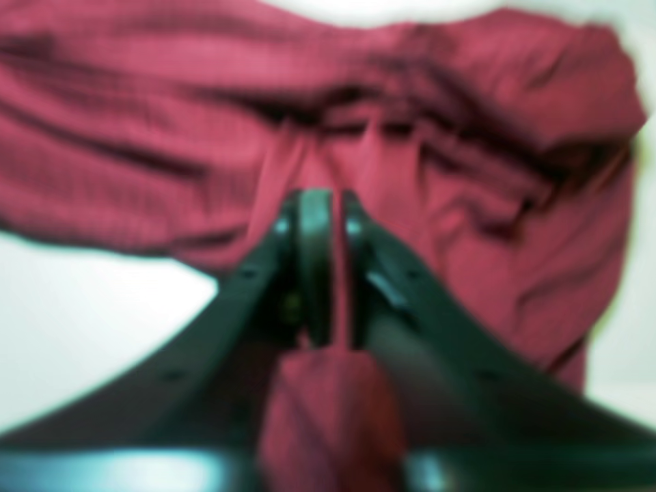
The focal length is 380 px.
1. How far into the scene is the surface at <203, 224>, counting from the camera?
Depth: 0.191 m.
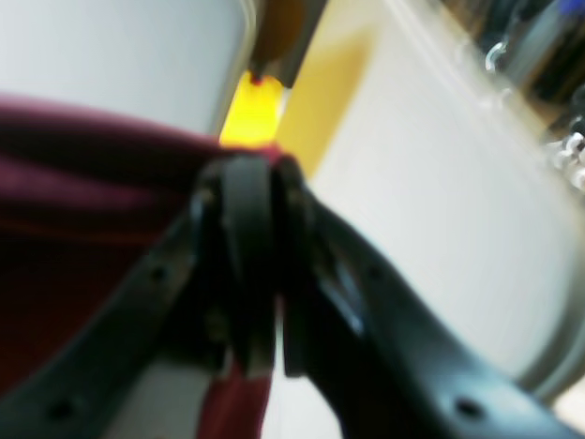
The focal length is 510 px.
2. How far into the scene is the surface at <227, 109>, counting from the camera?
Depth: 0.503 m.
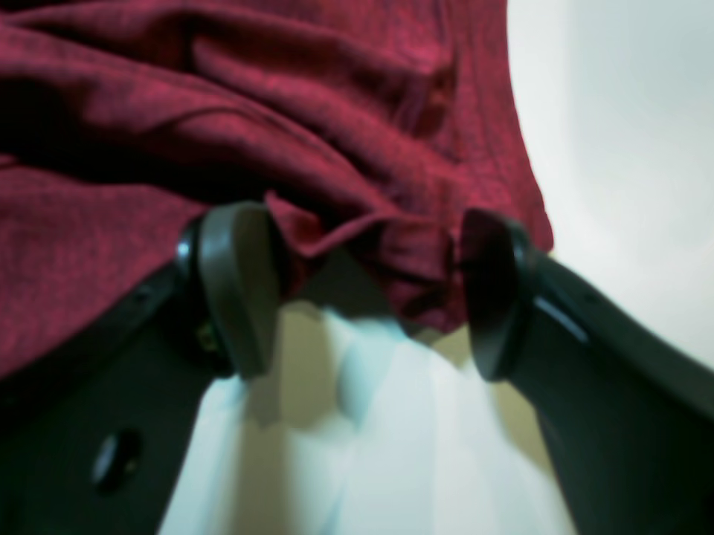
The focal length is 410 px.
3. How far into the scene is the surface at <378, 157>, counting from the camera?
Depth: 0.114 m.
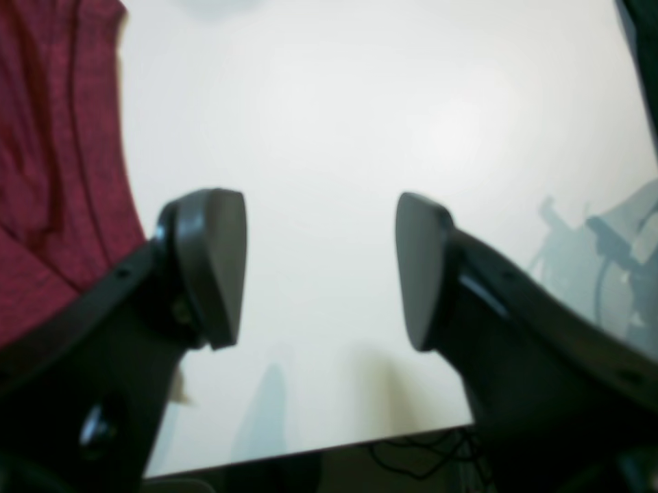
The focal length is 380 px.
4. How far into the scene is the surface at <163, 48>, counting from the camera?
Depth: 0.184 m.
